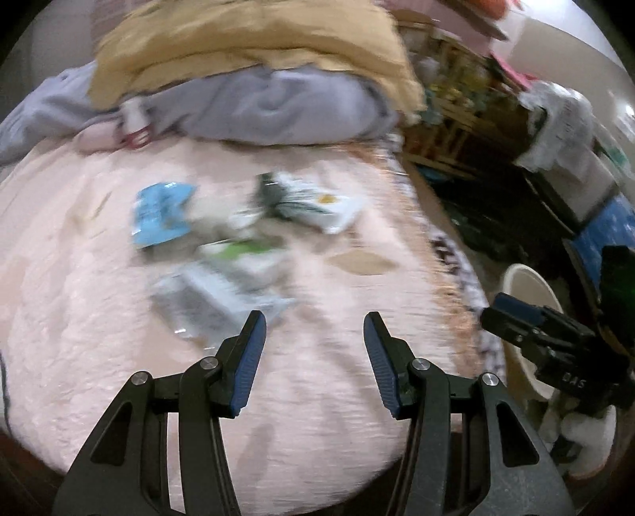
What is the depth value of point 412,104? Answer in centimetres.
35.3
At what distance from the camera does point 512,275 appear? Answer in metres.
0.331
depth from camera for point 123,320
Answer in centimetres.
18.7
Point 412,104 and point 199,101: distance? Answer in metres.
0.370
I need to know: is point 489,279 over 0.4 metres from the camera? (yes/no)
Yes.
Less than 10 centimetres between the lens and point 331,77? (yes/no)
No.
